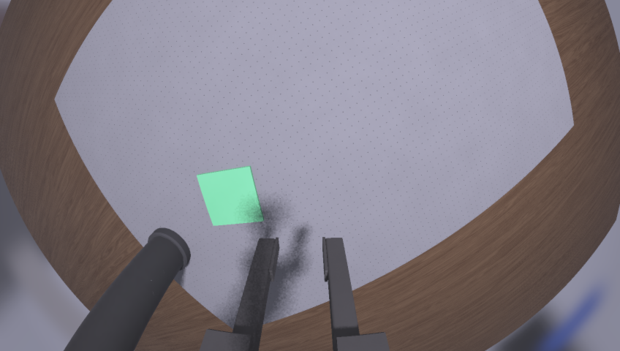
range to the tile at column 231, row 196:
33.4 cm
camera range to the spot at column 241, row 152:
31.7 cm
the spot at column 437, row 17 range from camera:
24.5 cm
